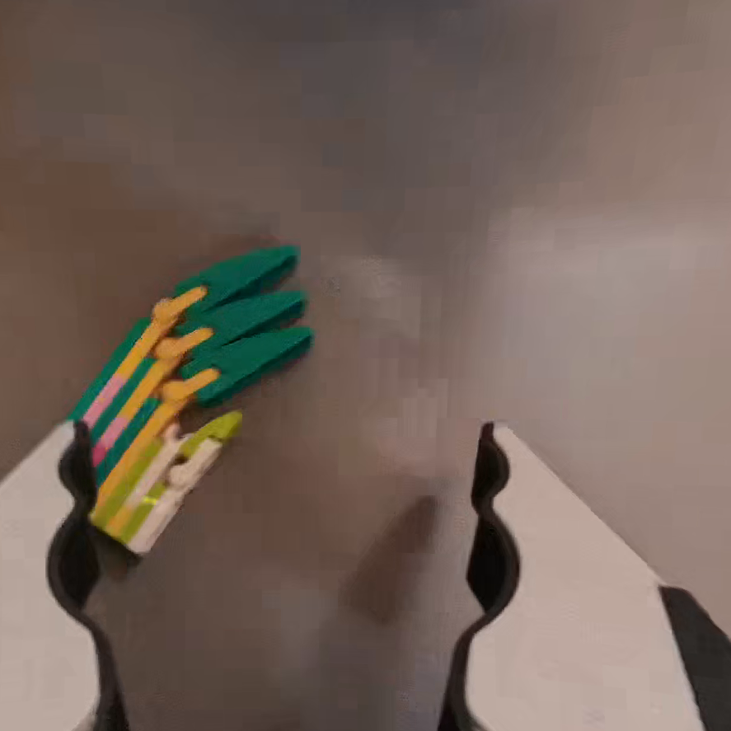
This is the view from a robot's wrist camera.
Say whether point (392, 579) sits closer to the lens than point (380, 65) does.
a) No
b) Yes
Answer: b
Please report how much more distance separates the camera from point (618, 43) than from point (458, 484).
a) 27.8 centimetres
b) 6.1 centimetres
c) 13.0 centimetres
Answer: b
Which sits further from the lens, point (19, 442) or point (644, 26)?
a) point (19, 442)
b) point (644, 26)
Answer: b
How far back from the lens is point (660, 10)?
a) 86.5 centimetres
b) 56.1 centimetres
c) 23.5 centimetres
d) 36.3 centimetres
Answer: c
What is the true 3D distance from point (19, 442) to point (380, 65)?
a) 14.7 centimetres
b) 22.9 centimetres
c) 35.9 centimetres
d) 9.4 centimetres
Answer: a
Length of the straight line joining point (392, 579) and point (644, 26)?
a) 10.3 centimetres
b) 18.3 centimetres
c) 32.5 centimetres
Answer: b
